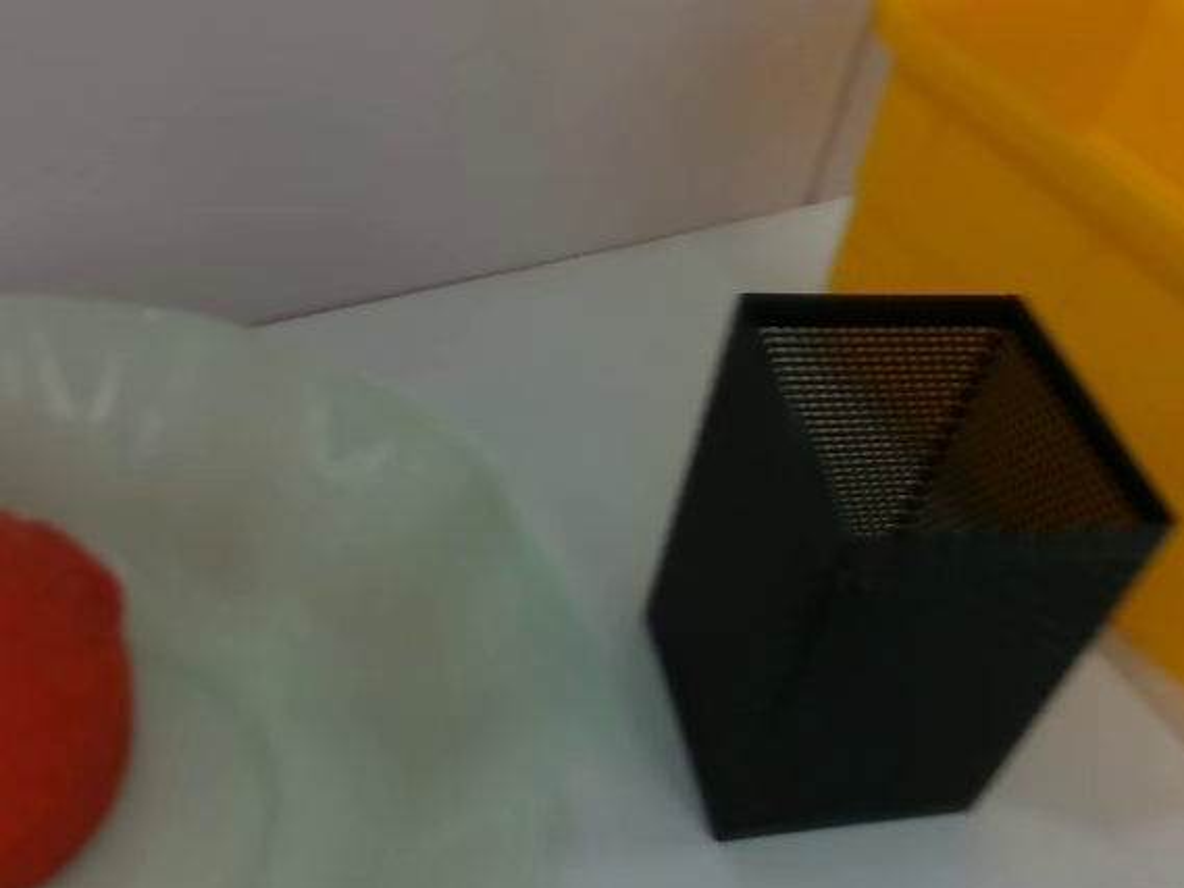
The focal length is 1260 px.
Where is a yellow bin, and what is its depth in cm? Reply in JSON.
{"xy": [1172, 285], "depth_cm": 31.7}
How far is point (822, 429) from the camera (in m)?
0.307
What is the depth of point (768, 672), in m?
0.266
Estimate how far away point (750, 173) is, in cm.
48.2
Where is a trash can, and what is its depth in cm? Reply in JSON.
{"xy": [816, 597], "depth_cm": 24.2}
